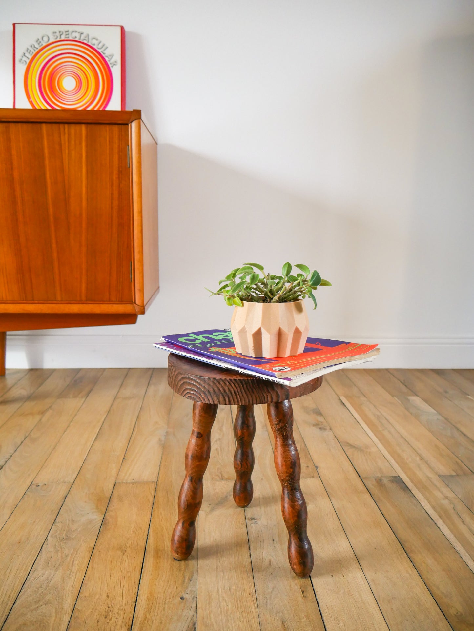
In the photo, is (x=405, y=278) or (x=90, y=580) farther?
(x=405, y=278)

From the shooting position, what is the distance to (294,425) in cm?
158

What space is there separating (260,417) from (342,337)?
76 centimetres

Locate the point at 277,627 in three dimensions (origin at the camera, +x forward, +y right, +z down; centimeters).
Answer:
(78, 7, 51)

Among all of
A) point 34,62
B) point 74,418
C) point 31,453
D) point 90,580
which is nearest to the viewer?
point 90,580

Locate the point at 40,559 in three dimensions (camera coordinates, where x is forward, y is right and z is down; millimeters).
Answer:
(931, -382, 475)

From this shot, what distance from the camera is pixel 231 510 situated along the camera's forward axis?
43.6 inches

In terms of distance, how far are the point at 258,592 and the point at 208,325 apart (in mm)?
1418

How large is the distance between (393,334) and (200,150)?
3.95ft

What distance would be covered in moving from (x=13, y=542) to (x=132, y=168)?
1.12m

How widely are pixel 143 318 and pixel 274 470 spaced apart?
1094 millimetres

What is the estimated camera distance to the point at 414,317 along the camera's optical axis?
2.22 metres

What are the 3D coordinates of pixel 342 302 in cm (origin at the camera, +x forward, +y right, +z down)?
(221, 49, -6)

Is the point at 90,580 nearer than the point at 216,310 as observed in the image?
Yes

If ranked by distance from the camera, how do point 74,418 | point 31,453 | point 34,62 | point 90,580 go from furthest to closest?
point 34,62 → point 74,418 → point 31,453 → point 90,580

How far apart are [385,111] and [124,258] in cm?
131

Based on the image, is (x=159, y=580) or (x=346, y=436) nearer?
(x=159, y=580)

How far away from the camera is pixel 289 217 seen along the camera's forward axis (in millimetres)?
2131

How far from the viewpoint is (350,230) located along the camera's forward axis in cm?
215

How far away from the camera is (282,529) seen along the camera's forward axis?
104cm

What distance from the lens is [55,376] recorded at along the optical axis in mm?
2027

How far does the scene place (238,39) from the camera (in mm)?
1988

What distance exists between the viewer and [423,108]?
2070 millimetres
